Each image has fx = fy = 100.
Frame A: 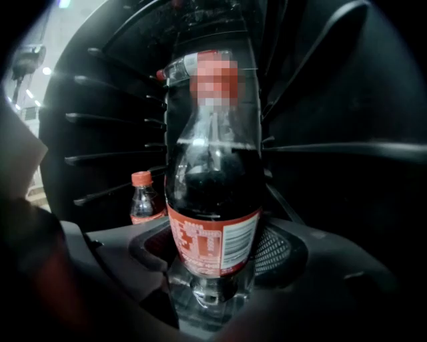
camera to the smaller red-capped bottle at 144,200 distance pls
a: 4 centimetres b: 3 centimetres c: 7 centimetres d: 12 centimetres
d
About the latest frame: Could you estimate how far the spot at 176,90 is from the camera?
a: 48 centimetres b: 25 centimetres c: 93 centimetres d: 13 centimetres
b
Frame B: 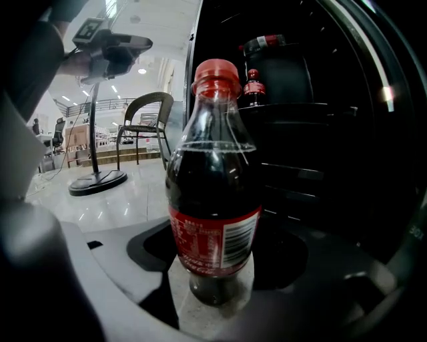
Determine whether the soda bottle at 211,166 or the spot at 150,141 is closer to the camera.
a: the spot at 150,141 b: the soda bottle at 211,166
b
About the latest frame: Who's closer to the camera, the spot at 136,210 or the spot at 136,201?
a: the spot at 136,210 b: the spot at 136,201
a
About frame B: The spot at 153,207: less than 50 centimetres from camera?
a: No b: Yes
b
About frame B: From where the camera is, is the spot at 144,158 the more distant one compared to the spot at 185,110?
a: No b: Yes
b
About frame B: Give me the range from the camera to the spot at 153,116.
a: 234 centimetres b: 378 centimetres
a
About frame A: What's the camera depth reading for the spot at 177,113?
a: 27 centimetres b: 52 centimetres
a
